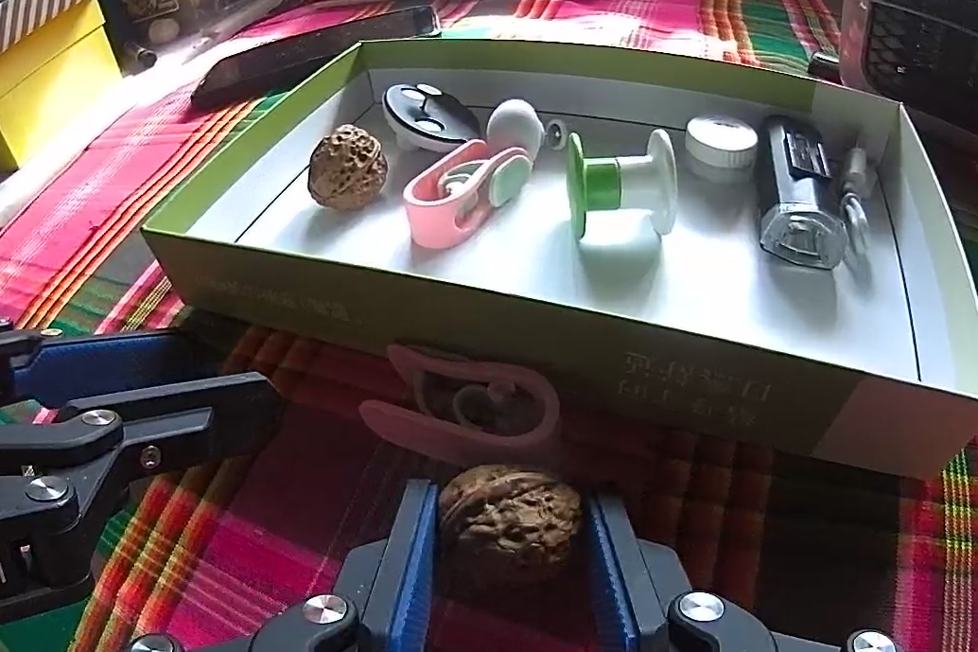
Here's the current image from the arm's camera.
Pulled directly away from the camera, would the wrinkled brown walnut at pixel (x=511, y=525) lead the way ahead of the pink clip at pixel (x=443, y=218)?
A: yes
B: no
B
Suppose you list the objects from nearest to farthest relative to the camera. Is the wrinkled brown walnut listed earlier than the pink clip?
A: no
B: yes
B
Working up from the photo's lower edge, would the pink clip be met sooner than the wrinkled brown walnut?
A: yes
B: no
B
Scanning the photo from top to bottom, which of the wrinkled brown walnut or the pink clip would you reach last?
A: the wrinkled brown walnut
B: the pink clip
A
